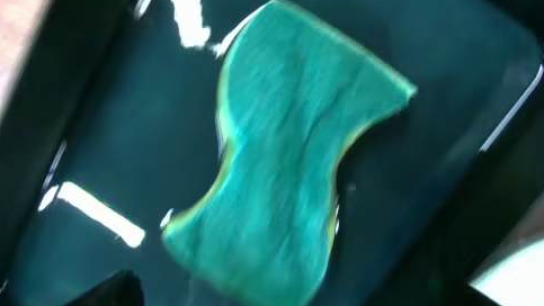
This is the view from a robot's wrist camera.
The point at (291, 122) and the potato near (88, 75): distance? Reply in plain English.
There isn't a potato in this view.

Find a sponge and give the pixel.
(284, 149)

